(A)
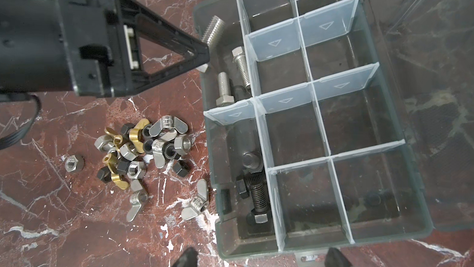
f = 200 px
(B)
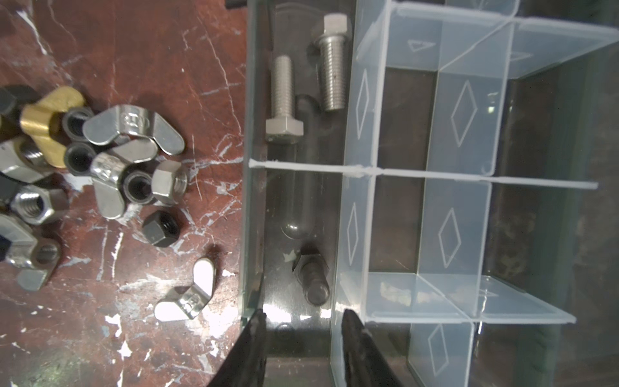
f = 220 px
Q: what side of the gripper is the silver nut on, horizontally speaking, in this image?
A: left
